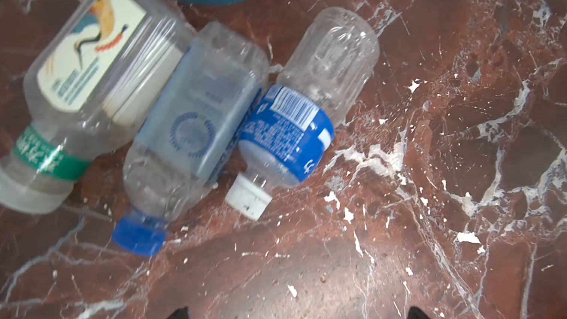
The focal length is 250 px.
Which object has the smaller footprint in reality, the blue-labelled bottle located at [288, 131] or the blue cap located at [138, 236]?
The blue cap

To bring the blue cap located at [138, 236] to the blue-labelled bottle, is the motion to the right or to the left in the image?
Right

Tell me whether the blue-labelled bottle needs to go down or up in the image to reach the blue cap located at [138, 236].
Down

